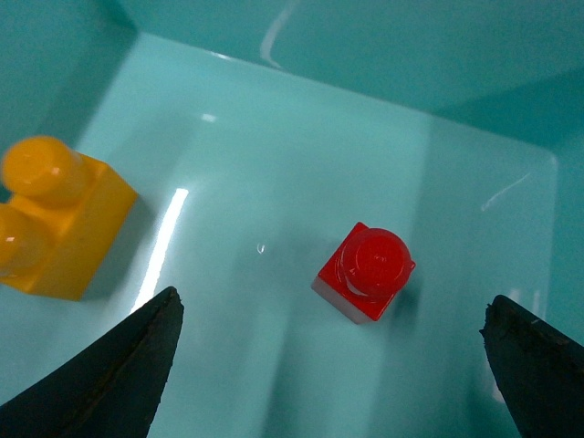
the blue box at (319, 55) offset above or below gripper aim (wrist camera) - up: 5.2cm
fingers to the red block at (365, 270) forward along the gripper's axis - 2.7cm
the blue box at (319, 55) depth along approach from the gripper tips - 13.7cm
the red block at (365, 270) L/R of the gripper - right
